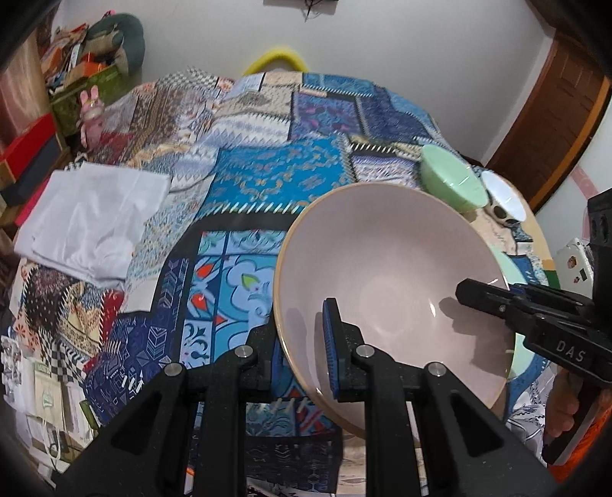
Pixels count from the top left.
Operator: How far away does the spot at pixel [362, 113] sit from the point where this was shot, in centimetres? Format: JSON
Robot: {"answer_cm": 62.0}
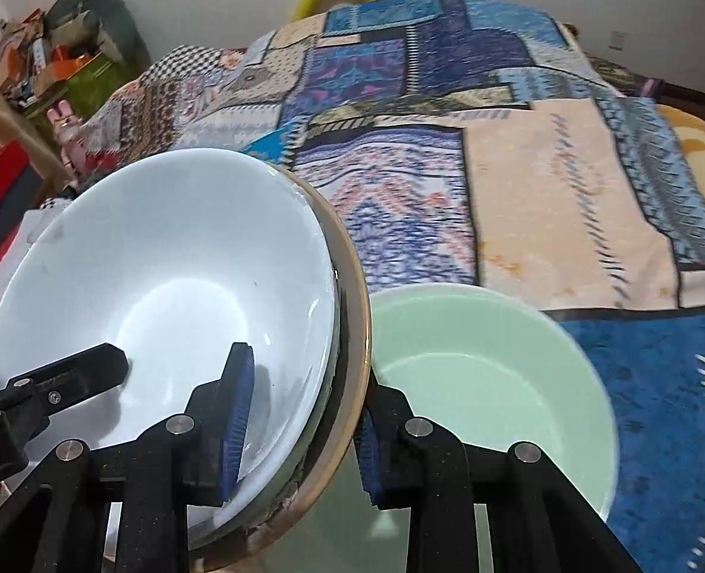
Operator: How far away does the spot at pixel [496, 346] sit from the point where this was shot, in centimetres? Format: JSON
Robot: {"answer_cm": 18.8}
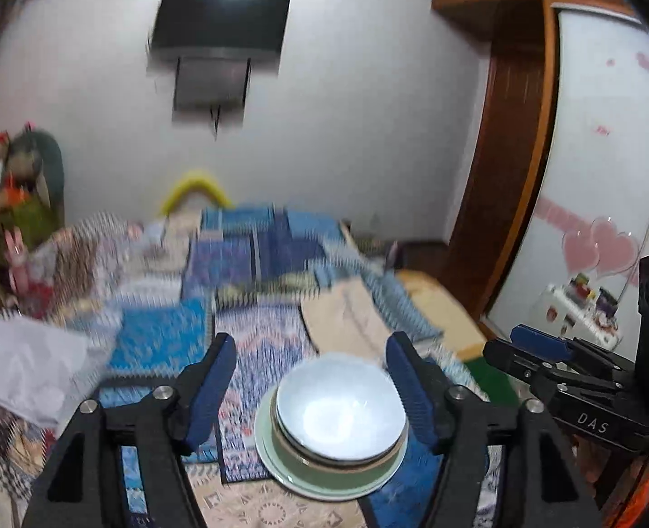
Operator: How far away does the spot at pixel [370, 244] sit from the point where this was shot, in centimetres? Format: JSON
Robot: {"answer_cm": 175.6}
